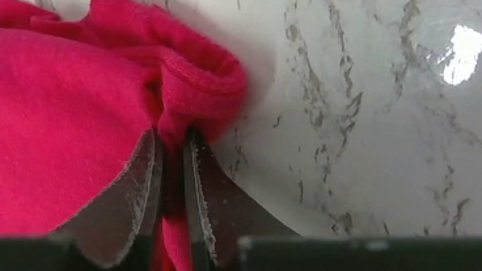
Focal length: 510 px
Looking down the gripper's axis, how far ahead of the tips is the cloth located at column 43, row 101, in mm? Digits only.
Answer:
33
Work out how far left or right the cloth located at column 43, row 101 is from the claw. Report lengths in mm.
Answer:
49 left
